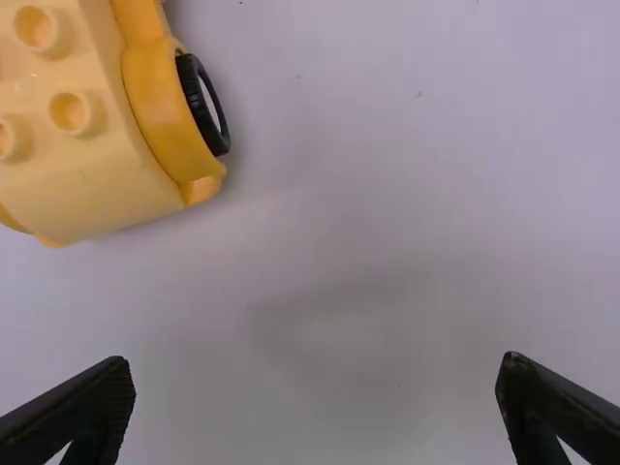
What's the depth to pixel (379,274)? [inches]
4.8in from the camera.
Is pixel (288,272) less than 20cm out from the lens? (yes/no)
yes
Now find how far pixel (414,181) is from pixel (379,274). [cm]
Straight line: 3.1cm.
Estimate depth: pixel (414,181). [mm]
About 118mm from the camera.
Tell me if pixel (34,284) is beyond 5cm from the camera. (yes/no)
yes
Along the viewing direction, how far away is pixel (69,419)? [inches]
Approximately 2.8in.
